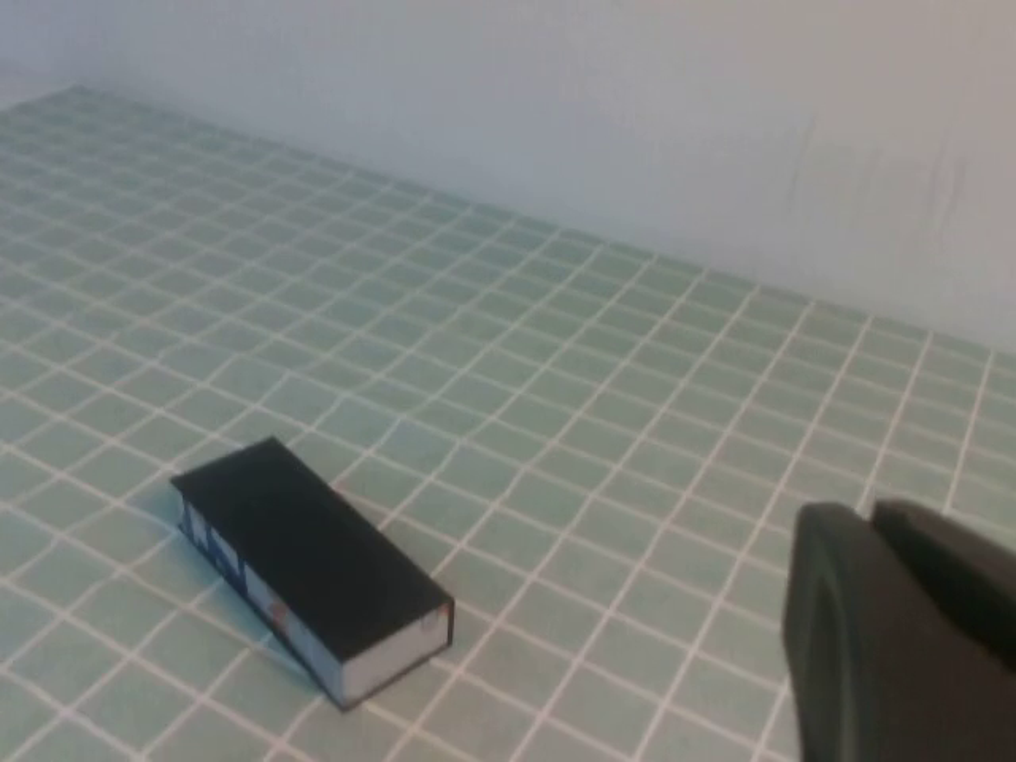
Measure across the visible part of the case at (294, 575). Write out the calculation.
Physical size ≈ 7.4 cm
Opposite edges: (256, 610), (361, 516)
Apparent size = sqrt((361 - 256)^2 + (610 - 516)^2) = 141 px
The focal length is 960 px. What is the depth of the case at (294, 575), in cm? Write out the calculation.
Distance from the camera = focal length * physical size / apparent size = 960 * 7.4 / 141 = 50.4 cm
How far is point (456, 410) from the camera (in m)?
0.695
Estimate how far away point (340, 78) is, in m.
0.972
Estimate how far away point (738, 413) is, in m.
0.722
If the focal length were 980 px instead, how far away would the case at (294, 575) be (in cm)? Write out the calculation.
Distance from the camera = focal length * physical size / apparent size = 980 * 7.4 / 141 = 51.4 cm
